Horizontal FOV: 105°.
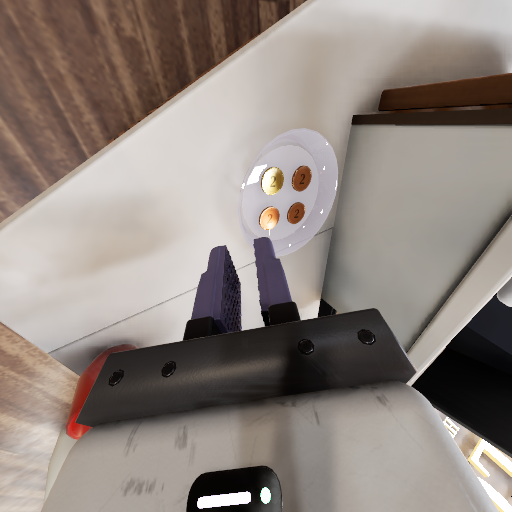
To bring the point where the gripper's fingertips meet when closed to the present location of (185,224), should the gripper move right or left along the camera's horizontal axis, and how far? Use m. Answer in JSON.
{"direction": "left", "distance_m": 0.052}

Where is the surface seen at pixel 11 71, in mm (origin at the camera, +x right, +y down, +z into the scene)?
(-740, -559, 589)

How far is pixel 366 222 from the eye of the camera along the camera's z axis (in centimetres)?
22.7

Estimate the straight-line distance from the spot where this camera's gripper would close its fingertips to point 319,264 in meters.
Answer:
0.200

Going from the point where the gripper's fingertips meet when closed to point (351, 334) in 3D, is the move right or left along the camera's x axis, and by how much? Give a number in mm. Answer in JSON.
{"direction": "right", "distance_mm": 35}

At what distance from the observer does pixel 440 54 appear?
0.220 meters

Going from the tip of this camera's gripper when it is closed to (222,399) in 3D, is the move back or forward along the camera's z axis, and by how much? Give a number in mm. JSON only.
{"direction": "back", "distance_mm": 79}

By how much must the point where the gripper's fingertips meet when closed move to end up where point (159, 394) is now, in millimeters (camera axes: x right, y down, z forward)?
(-21, 35, -75)

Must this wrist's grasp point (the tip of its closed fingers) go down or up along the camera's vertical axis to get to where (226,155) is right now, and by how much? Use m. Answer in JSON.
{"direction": "up", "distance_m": 0.084}

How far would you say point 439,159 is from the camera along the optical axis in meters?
0.154

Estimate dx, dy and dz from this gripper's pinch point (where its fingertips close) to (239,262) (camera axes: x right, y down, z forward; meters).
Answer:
(-0.012, 0.002, 0.082)

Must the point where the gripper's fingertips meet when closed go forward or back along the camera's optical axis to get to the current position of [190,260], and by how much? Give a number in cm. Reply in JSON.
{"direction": "forward", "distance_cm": 4.9}

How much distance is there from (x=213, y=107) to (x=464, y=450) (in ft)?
7.580

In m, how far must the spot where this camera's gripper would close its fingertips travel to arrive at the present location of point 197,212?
0.067

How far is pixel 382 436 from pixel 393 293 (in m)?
0.235

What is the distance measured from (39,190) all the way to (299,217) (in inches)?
40.72

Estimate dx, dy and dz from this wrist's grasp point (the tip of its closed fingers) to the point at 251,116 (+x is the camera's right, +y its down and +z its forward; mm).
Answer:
(3, -111, 17)

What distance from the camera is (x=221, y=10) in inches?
29.89

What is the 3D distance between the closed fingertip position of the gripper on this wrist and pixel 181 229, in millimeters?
69

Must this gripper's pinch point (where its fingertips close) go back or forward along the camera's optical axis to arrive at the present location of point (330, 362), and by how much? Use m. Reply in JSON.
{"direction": "back", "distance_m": 0.077}
